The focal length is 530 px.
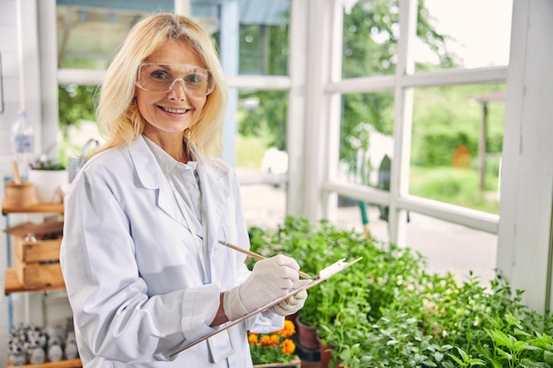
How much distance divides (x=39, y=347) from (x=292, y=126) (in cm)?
165

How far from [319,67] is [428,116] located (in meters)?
10.8

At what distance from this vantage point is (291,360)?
195cm

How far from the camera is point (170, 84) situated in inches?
51.8

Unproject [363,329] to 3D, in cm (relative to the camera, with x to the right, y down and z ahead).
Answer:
(29, 48, 175)

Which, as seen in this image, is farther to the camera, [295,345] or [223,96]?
[295,345]

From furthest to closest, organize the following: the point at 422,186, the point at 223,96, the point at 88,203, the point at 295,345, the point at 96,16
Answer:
the point at 422,186 > the point at 96,16 > the point at 295,345 > the point at 223,96 > the point at 88,203

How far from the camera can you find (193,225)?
4.46 ft

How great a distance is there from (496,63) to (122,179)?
4.58ft

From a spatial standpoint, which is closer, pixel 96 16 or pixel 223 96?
pixel 223 96

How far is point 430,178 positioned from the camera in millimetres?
13430

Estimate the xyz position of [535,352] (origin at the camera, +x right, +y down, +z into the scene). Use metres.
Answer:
(0.63, 0.41, 1.29)

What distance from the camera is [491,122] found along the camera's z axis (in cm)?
1333

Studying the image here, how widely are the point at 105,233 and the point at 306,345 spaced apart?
1.18 meters

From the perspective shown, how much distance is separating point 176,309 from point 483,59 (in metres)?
1.50

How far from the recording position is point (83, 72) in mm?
2527

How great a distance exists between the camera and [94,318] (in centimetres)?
111

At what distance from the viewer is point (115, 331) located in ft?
3.61

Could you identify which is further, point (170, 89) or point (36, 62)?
point (36, 62)

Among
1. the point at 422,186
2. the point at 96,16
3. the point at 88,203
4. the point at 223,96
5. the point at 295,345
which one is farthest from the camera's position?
the point at 422,186

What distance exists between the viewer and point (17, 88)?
239cm

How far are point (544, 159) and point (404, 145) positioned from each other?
2.45 ft

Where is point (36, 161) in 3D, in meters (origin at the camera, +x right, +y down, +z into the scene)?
(-1.05, -0.10, 2.31)
